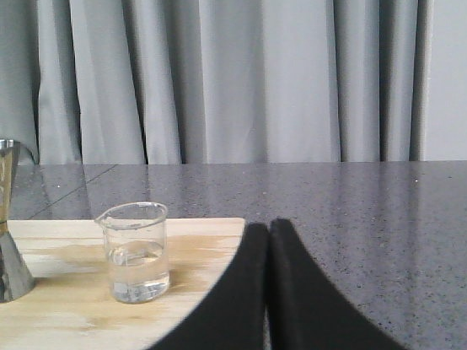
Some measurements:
the jigger seen at x=15, y=282 forward distance from tips along the gripper's axis (centimetres):
16
the jigger seen at x=15, y=282 offset from gripper (L/R) (centimetres):
19 left
wrist image vertical delta from the tool axis to the jigger seen at x=15, y=282 (centimetres):
14 down
